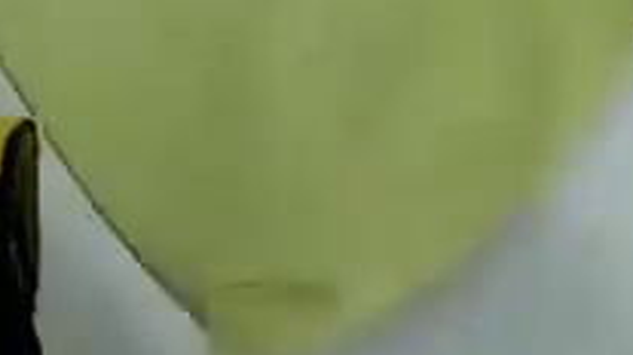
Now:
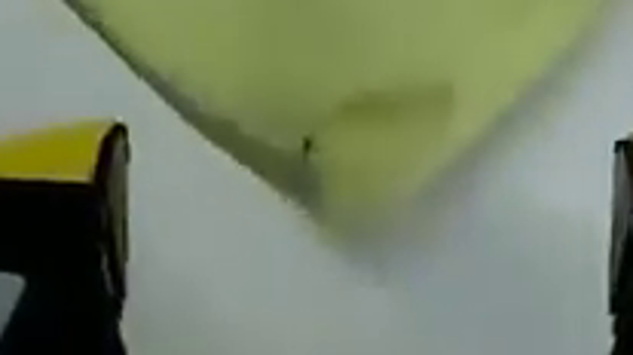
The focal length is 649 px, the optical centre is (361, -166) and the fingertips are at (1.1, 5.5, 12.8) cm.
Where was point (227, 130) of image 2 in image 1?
[134, 249]
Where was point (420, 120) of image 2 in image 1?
[309, 311]
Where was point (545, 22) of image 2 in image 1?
[486, 193]
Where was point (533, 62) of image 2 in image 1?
[464, 239]
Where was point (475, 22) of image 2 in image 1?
[405, 189]
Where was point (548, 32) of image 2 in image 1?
[487, 204]
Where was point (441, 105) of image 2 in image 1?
[329, 302]
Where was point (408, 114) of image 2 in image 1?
[297, 304]
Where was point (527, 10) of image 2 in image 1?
[467, 177]
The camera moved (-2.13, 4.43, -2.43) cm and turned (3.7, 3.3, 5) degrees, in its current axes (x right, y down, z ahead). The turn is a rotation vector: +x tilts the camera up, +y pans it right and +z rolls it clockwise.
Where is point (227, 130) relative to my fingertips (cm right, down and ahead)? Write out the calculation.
Match in image 1: (134, 249)
Lens distortion: too large to triangulate
Estimated depth ≈ 15.5 cm
Right of the camera ≈ -3.5 cm
Down from the camera ≈ 7.7 cm
Offset = (right, down, depth) - fingertips = (-3.5, 7.7, 15.5) - (1.1, 5.5, 12.8) = (-4.6, 2.2, 2.7) cm
Between the fingers? no
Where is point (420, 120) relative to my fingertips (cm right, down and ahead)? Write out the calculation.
Match in image 1: (309, 311)
Lens distortion: too large to triangulate
Estimated depth ≈ 14.2 cm
Right of the camera ≈ 1.4 cm
Down from the camera ≈ 6.7 cm
Offset = (right, down, depth) - fingertips = (1.4, 6.7, 14.2) - (1.1, 5.5, 12.8) = (0.3, 1.2, 1.4) cm
Between the fingers? maybe
